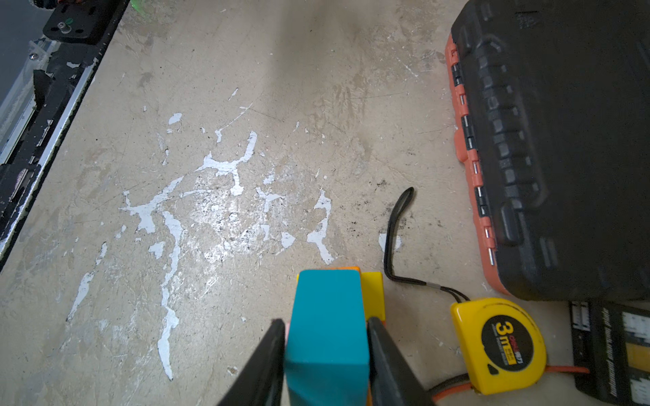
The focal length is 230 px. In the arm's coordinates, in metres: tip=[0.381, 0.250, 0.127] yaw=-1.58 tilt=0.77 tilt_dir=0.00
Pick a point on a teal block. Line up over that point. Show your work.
Teal block: at (326, 354)
Going straight down, the gripper lands at: (322, 331)
Error right in the image ≈ 0.002 m
Error up in the image ≈ -0.003 m
Image right, in the arm's axes = (cos(yaw), sin(yaw)) = (cos(-1.58), sin(-1.58)) = (-0.009, -1.000)
Image up, in the arm's axes = (-sin(yaw), cos(yaw)) = (1.000, -0.009)
Move = error right × image right + error up × image up = 0.002 × (-0.009, -1.000) + (-0.003) × (1.000, -0.009) = (-0.003, -0.002) m
Target = tip + move = (0.381, 0.250) + (-0.003, -0.002) = (0.378, 0.248) m
Distance to move = √((-0.003)² + (-0.002)²) = 0.004 m
Lined up to begin with (within 0.02 m)? 0.004 < 0.02, so yes
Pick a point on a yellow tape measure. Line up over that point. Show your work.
Yellow tape measure: at (499, 336)
Going straight down, the gripper lands at: (322, 331)
Error right in the image ≈ 0.131 m
Error up in the image ≈ -0.020 m
Image right, in the arm's axes = (cos(yaw), sin(yaw)) = (cos(-1.58), sin(-1.58)) = (-0.009, -1.000)
Image up, in the arm's axes = (-sin(yaw), cos(yaw)) = (1.000, -0.009)
Move = error right × image right + error up × image up = 0.131 × (-0.009, -1.000) + (-0.020) × (1.000, -0.009) = (-0.021, -0.131) m
Target = tip + move = (0.381, 0.250) + (-0.021, -0.131) = (0.360, 0.119) m
Distance to move = √((-0.021)² + (-0.131)²) = 0.133 m
Lined up to begin with (within 0.02 m)? 0.133 ≥ 0.02, so no
